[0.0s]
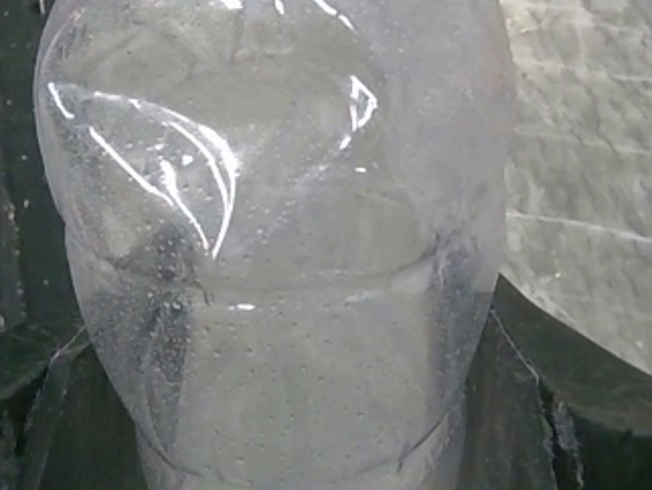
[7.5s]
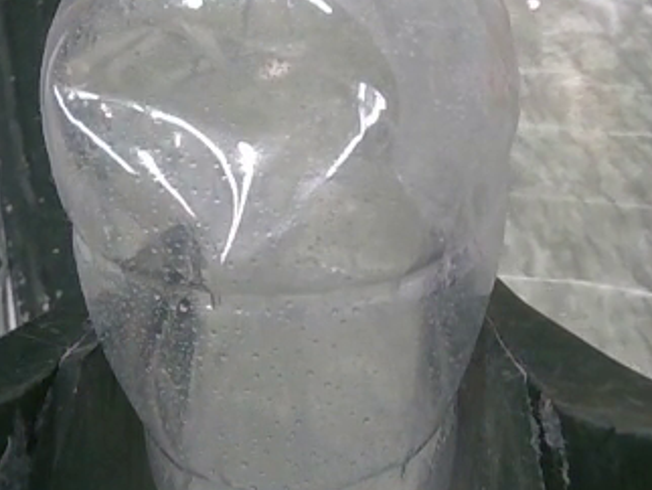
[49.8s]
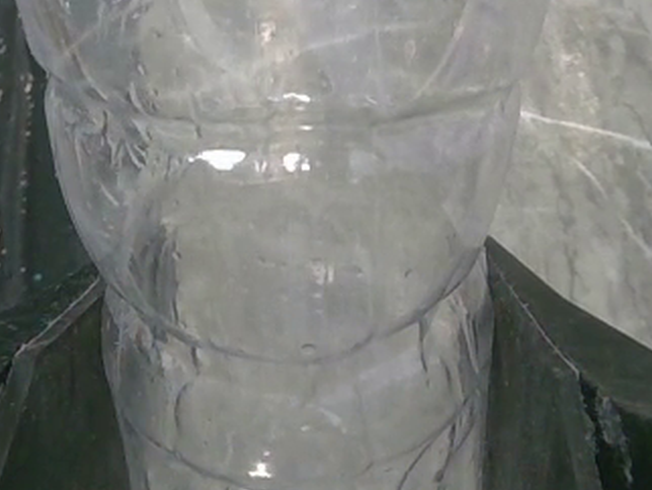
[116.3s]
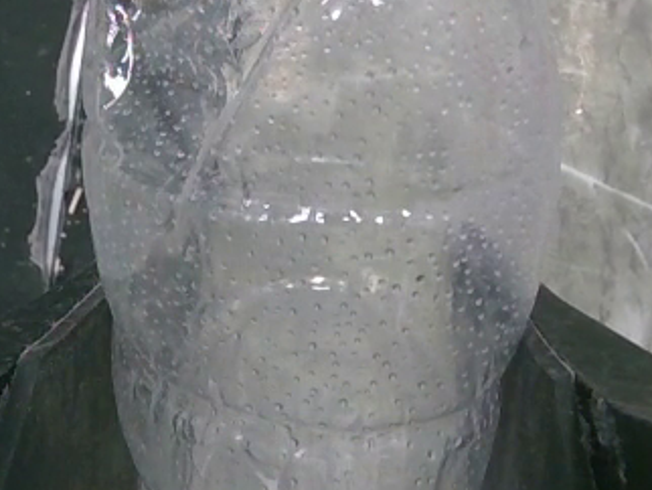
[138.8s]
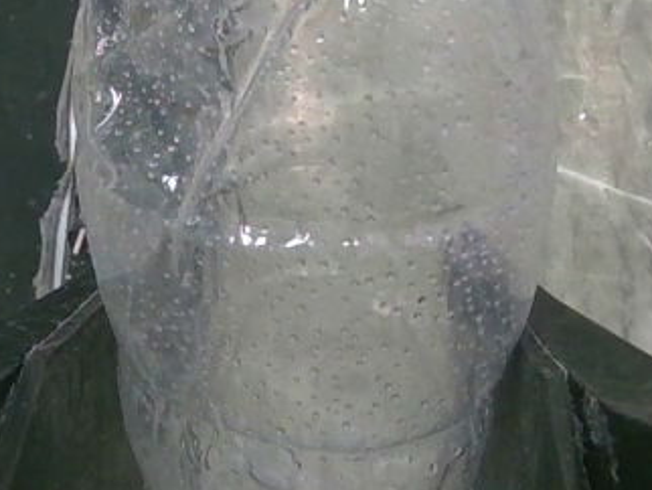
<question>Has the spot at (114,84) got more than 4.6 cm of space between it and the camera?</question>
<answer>Yes</answer>
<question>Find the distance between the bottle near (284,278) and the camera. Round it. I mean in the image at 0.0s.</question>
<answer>8 cm</answer>
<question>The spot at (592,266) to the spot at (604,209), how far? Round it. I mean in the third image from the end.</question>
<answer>2 cm</answer>
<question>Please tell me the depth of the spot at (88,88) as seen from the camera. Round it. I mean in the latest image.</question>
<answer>8 cm</answer>
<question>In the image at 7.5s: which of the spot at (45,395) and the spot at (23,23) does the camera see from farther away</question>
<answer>The spot at (23,23)</answer>
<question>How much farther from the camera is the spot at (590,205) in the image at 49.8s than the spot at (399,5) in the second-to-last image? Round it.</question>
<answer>21 cm</answer>
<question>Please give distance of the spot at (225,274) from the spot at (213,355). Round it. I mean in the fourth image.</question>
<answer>1 cm</answer>
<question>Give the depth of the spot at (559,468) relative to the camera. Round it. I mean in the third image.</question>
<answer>8 cm</answer>
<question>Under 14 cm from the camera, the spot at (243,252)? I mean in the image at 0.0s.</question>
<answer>Yes</answer>
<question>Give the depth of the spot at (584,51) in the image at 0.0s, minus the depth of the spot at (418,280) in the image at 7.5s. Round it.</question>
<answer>29 cm</answer>
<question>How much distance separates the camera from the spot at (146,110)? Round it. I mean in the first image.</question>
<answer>8 cm</answer>
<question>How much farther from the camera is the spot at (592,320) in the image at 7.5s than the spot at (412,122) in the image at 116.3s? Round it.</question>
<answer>30 cm</answer>
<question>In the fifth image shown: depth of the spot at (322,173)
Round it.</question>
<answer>7 cm</answer>
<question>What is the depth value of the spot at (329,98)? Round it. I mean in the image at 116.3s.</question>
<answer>7 cm</answer>
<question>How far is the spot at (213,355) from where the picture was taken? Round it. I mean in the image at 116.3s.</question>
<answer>8 cm</answer>
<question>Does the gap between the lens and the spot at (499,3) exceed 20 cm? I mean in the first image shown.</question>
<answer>Yes</answer>
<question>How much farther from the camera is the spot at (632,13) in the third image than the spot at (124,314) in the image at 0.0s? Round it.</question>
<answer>20 cm</answer>
